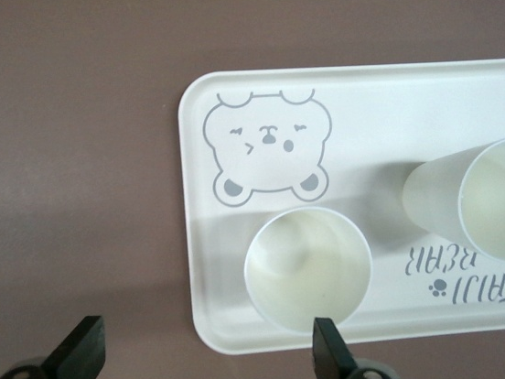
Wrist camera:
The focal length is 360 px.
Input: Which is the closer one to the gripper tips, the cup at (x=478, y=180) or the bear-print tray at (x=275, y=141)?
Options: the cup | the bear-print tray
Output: the bear-print tray
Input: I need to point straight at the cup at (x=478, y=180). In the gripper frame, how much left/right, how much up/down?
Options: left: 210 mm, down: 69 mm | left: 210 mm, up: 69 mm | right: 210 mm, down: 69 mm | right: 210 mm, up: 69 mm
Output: right: 210 mm, up: 69 mm
